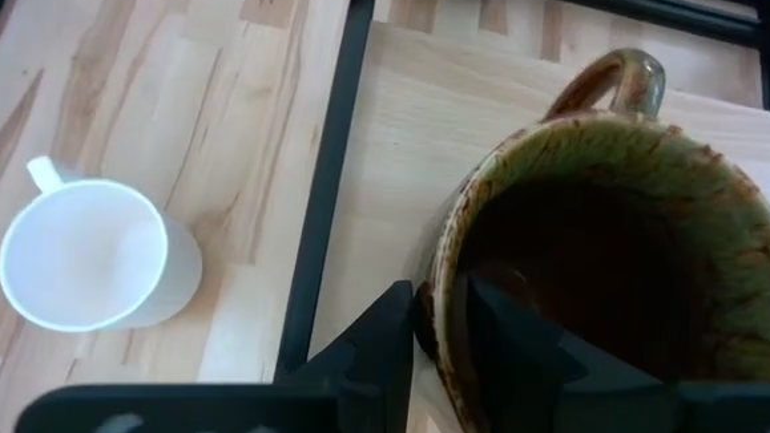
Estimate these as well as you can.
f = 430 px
Check whether the camera can see a small white mug.

yes

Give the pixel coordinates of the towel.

no towel visible

